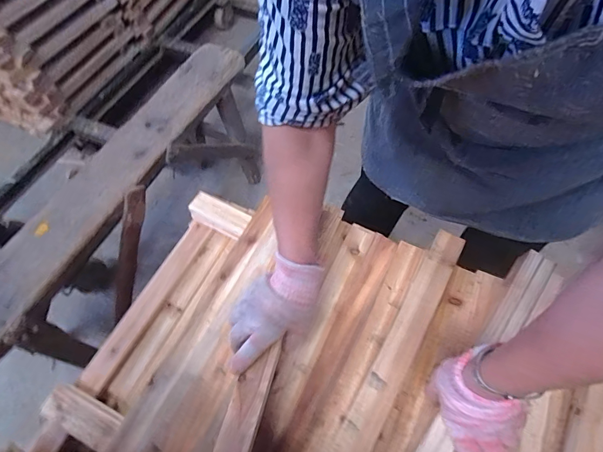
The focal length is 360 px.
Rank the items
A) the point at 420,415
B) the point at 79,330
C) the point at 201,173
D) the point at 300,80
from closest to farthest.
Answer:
the point at 300,80
the point at 420,415
the point at 79,330
the point at 201,173

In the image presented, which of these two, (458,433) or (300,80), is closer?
(300,80)

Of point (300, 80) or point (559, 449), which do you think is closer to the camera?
point (300, 80)

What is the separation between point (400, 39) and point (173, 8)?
5.549ft

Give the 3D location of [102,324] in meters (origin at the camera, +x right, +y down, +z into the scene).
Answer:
(-0.633, 0.313, 1.103)

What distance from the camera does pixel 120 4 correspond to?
4.153ft

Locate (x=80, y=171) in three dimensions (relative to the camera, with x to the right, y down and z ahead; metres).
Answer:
(-0.508, -0.126, 0.792)

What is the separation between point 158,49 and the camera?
1537 mm

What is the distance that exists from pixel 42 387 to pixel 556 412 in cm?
119.3

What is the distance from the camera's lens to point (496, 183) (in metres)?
0.54

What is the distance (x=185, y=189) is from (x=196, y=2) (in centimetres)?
94.8

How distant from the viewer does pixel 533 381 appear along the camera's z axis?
331mm

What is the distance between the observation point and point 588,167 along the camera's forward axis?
18.54 inches

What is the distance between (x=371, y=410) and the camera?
48.9 cm

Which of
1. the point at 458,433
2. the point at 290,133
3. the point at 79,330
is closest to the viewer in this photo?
the point at 290,133

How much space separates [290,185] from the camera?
433 millimetres

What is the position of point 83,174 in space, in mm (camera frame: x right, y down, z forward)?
(-496, -117, 785)

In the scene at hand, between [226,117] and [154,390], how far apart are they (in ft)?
2.52

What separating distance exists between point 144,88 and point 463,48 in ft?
5.19

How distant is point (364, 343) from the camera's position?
21.58 inches

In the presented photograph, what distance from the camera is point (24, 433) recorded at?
0.91m

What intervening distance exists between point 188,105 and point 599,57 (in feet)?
2.84

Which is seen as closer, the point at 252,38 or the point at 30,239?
the point at 30,239
